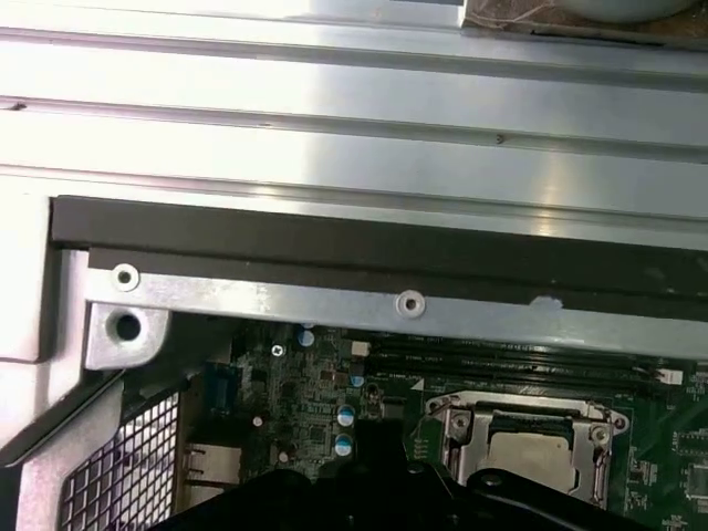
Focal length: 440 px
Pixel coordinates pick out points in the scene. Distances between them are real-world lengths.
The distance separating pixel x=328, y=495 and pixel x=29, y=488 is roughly 0.06m.
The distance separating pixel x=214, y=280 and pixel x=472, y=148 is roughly 0.21m.
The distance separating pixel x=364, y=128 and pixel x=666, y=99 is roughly 0.17m.
